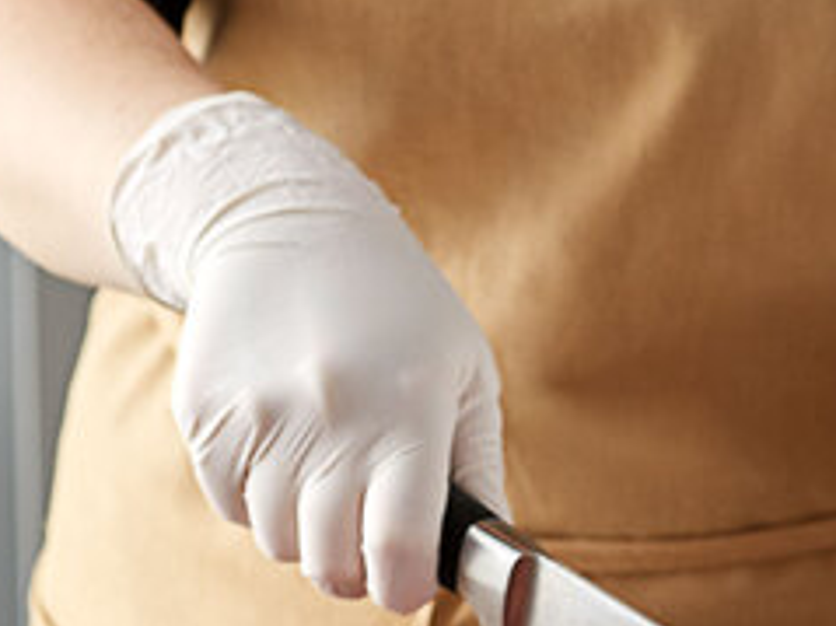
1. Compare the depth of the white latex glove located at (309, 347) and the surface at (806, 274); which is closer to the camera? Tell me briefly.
It looks like the white latex glove located at (309, 347) is nearer.
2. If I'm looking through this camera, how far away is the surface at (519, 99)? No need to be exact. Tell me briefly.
The camera is 1.8 meters from the surface at (519, 99).
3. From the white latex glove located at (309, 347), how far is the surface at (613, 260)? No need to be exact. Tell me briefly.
About 0.3 meters, straight-line.
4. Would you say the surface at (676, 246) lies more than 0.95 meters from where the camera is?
Yep
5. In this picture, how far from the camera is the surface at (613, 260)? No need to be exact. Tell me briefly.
The surface at (613, 260) sits about 1.8 meters away.
